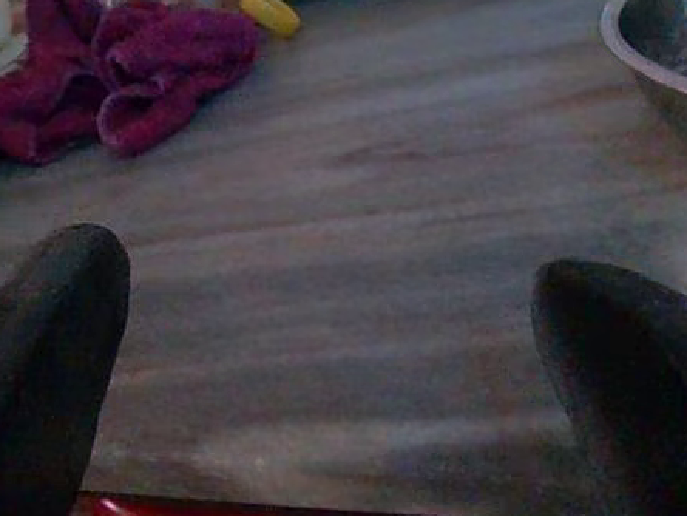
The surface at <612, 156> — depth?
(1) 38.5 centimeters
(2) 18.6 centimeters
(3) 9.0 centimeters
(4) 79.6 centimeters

2

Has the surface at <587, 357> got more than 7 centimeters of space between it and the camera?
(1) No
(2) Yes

2

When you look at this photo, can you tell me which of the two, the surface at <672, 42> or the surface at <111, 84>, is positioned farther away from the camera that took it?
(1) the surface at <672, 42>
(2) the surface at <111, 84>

2

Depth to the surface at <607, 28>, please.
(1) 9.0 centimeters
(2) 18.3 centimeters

2

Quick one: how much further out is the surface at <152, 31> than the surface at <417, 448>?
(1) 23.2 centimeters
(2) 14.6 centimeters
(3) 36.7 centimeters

2

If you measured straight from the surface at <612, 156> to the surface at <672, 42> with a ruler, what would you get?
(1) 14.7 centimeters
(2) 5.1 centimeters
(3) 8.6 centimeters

2

